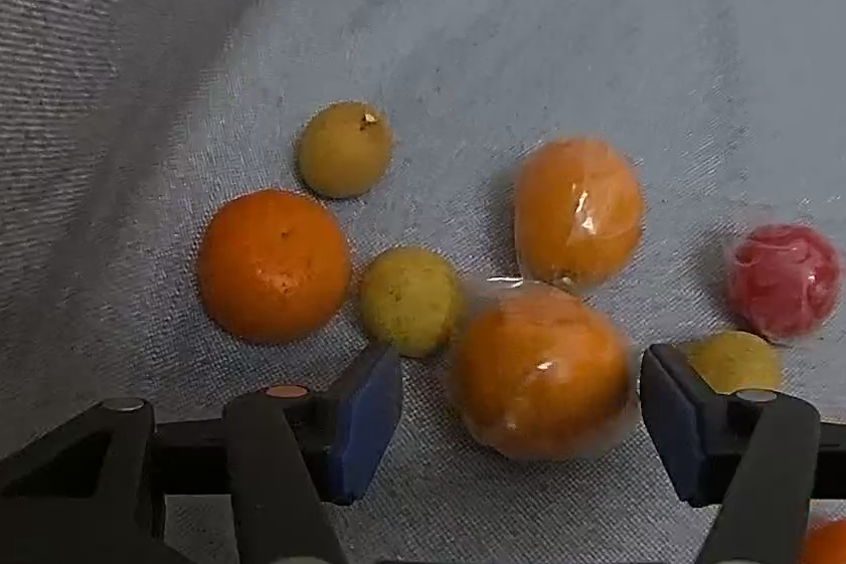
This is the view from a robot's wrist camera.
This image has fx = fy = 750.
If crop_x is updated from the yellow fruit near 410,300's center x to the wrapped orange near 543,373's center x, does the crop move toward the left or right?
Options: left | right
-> right
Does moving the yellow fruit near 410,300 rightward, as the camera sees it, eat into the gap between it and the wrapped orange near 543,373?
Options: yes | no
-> yes
